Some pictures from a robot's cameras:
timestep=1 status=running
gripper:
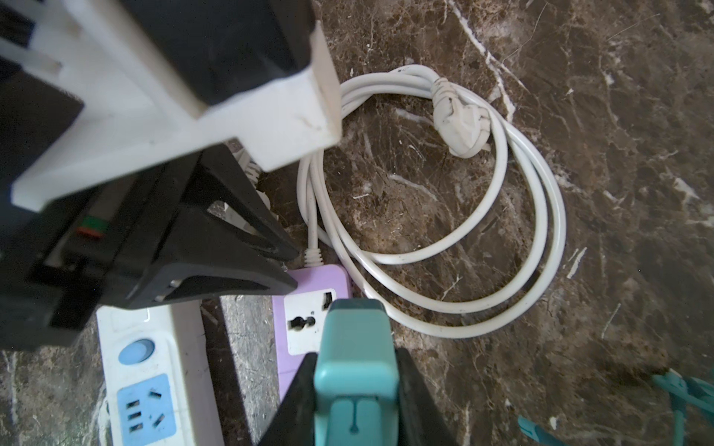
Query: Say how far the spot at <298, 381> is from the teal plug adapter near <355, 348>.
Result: 1.9 centimeters.
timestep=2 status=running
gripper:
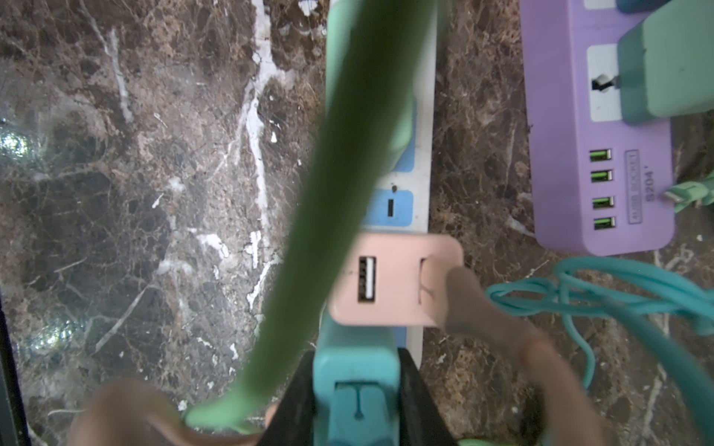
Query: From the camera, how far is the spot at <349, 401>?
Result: 6.4 centimeters.
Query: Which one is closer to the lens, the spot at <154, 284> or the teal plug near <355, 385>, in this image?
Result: The teal plug near <355, 385>.
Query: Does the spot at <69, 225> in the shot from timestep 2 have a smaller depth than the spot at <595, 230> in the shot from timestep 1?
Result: Yes.
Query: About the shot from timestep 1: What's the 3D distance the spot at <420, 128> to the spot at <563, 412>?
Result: 21.5 centimeters.
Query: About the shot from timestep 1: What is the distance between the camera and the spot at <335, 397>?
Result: 7.3 centimeters.
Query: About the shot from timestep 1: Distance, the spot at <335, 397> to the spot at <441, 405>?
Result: 13.9 centimeters.
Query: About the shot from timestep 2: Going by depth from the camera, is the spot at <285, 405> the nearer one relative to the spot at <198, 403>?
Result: Yes.
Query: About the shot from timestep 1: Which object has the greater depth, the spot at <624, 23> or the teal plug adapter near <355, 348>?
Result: The spot at <624, 23>.
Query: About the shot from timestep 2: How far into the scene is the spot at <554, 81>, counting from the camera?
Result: 12.9 centimeters.
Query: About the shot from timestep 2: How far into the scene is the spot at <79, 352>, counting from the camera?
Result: 14.1 centimeters.
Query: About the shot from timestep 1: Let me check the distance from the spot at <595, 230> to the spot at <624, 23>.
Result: 17.3 centimeters.
